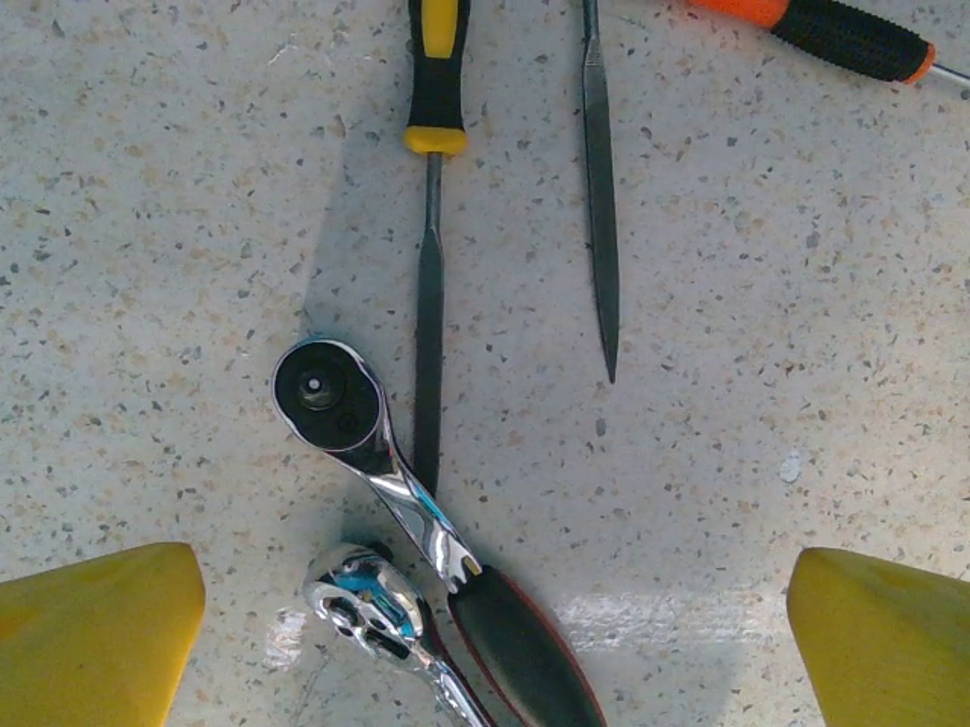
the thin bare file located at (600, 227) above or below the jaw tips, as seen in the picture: above
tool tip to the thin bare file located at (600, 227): 109 mm
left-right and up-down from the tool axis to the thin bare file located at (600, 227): 30 mm right; 31 mm up
